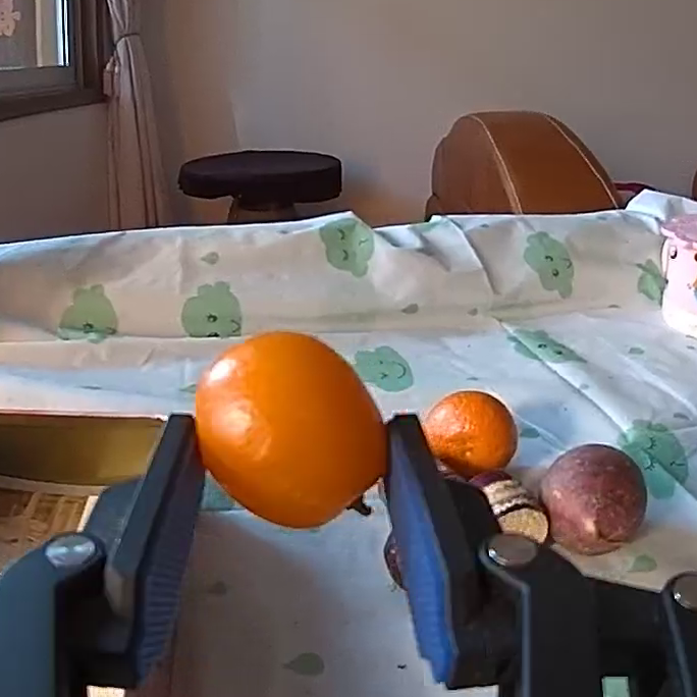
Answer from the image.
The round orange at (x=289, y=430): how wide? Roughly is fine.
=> approx. 3 centimetres
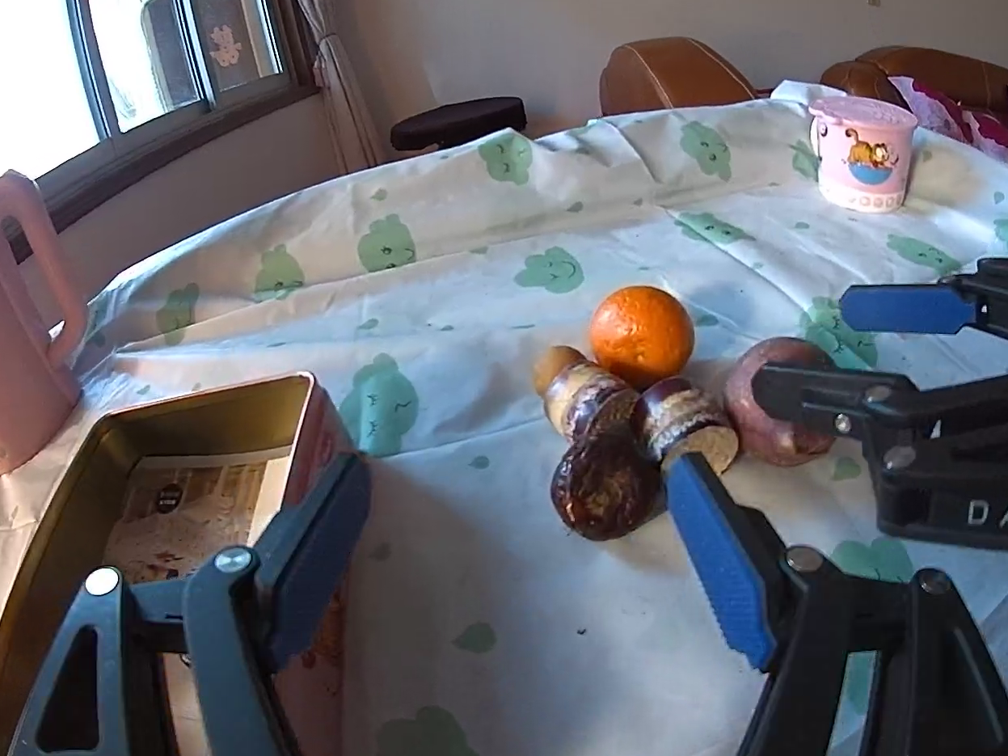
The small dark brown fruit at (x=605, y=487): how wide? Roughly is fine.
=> approx. 3 centimetres
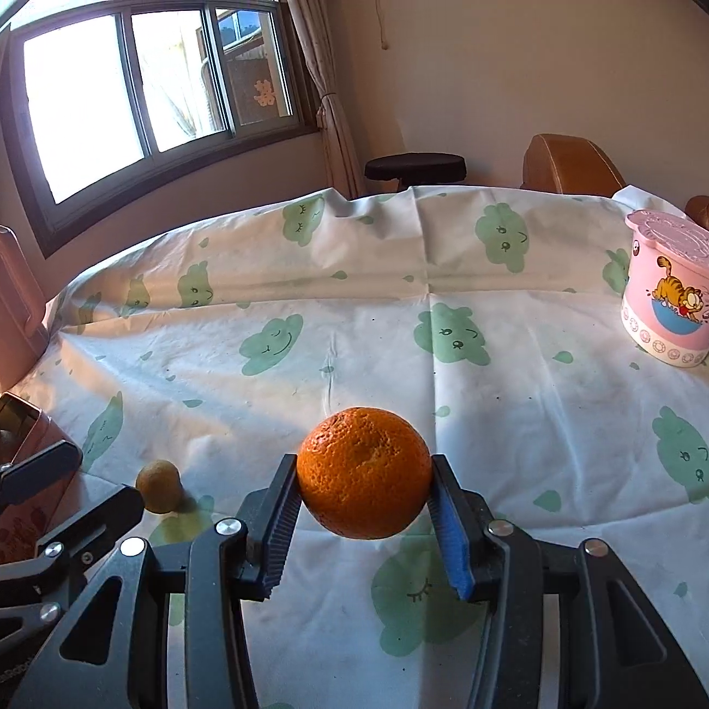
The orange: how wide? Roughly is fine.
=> approx. 4 centimetres
